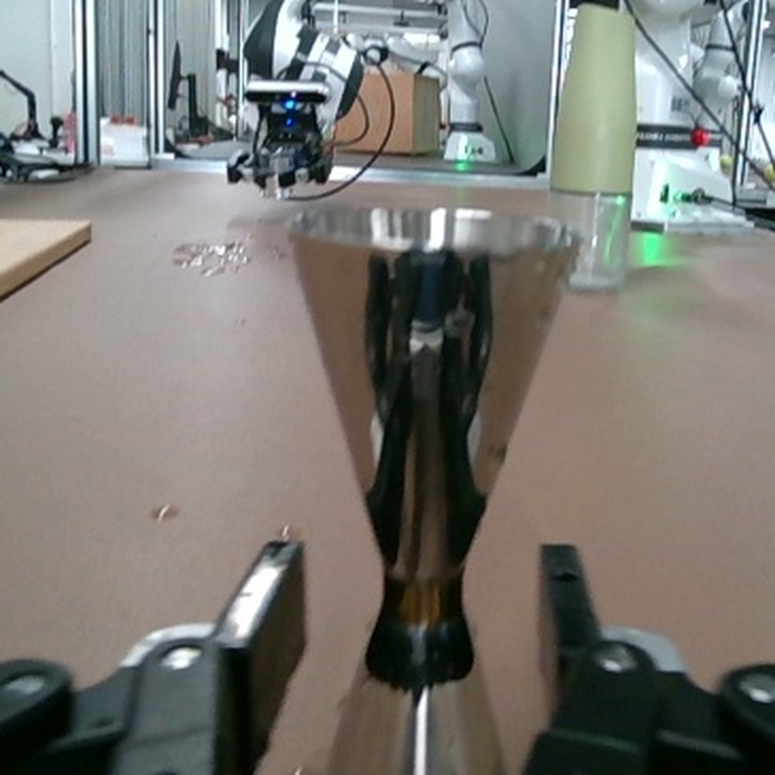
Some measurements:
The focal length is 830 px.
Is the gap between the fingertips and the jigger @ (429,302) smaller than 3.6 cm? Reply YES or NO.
NO.
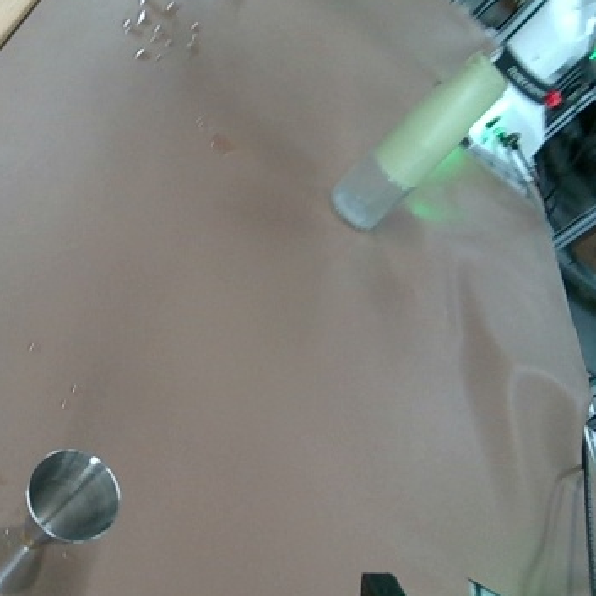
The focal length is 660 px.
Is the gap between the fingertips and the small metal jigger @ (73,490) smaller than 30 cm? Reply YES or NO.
YES.
